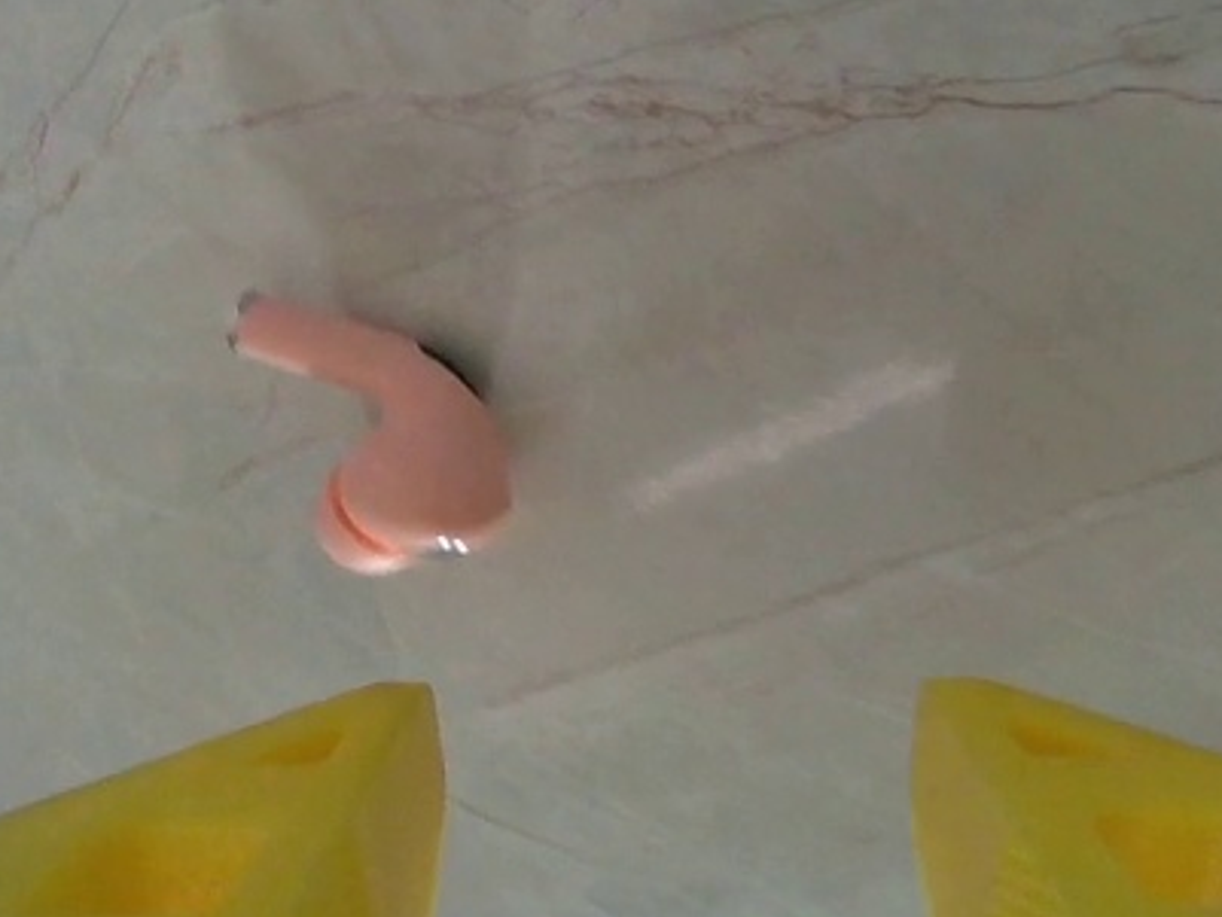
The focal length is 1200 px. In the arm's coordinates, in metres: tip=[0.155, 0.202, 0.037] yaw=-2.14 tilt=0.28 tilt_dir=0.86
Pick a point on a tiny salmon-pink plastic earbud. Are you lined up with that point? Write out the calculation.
Tiny salmon-pink plastic earbud: at (419, 492)
Spot straight below the gripper: (748, 536)
Gap right in the image ~ -0.030 m
Gap up in the image ~ 0.006 m
Image right, in the arm's axes = (cos(yaw), sin(yaw)) = (cos(-2.14), sin(-2.14)) = (-0.539, -0.842)
Image up, in the arm's axes = (-sin(yaw), cos(yaw)) = (0.842, -0.539)
Move = gap right * image right + gap up * image up = -0.030 * (-0.539, -0.842) + 0.006 * (0.842, -0.539) = (0.021, 0.022) m
Goal = tip + move = (0.155, 0.202) + (0.021, 0.022) = (0.176, 0.224) m
Distance to move = sqrt(0.021**2 + 0.022**2) = 0.030 m
Lined up (within 0.02 m)? 0.030 >= 0.02, so no
